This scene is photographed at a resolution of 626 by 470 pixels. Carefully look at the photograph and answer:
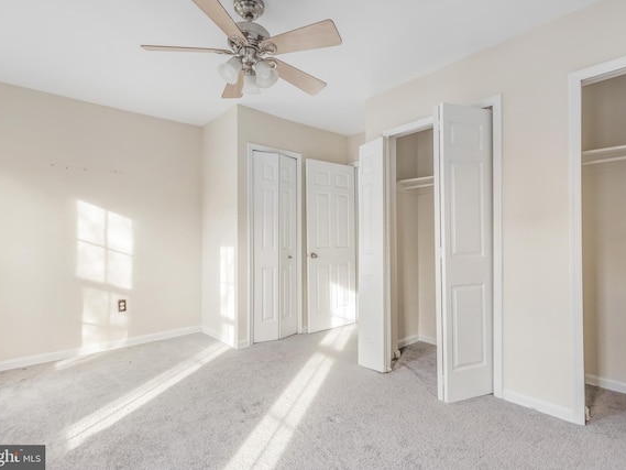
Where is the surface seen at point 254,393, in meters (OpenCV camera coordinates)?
(-0.45, 1.24, 2.62)

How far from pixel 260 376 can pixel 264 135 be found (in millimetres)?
2636

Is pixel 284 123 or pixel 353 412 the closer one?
pixel 353 412

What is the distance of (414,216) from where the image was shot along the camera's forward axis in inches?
152

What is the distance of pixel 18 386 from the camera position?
2.79 metres

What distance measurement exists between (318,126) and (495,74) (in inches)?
91.6

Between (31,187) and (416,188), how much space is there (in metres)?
3.94

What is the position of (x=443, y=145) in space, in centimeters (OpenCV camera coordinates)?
(95, -65, 240)

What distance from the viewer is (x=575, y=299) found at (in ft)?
6.87

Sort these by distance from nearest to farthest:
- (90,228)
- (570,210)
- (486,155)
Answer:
1. (570,210)
2. (486,155)
3. (90,228)

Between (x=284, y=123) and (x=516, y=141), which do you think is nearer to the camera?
(x=516, y=141)

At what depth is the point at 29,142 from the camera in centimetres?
329

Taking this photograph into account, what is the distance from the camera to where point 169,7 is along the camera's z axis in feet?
7.03

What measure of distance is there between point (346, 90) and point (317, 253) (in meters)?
1.95

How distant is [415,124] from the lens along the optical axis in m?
2.96

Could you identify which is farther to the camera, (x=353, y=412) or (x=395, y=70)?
(x=395, y=70)

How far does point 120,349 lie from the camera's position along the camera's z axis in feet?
12.2

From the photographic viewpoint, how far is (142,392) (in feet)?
8.74

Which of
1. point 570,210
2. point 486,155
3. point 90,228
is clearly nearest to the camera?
point 570,210

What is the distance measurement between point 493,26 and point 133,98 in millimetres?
3373

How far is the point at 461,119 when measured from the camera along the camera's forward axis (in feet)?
7.98

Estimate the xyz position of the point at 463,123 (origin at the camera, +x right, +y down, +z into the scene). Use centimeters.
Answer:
(112, -82, 244)

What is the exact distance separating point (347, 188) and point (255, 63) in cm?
266
